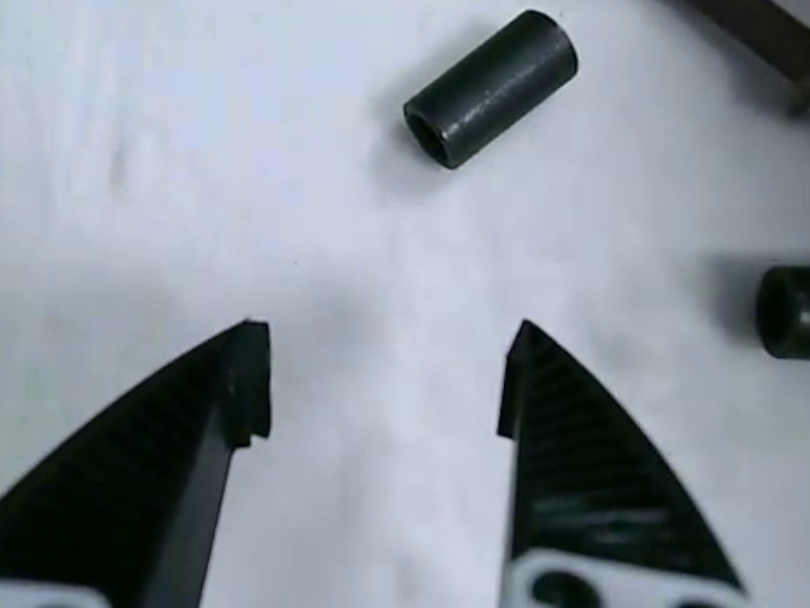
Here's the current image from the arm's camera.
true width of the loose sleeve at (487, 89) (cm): 1.7
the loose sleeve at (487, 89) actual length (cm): 3.8
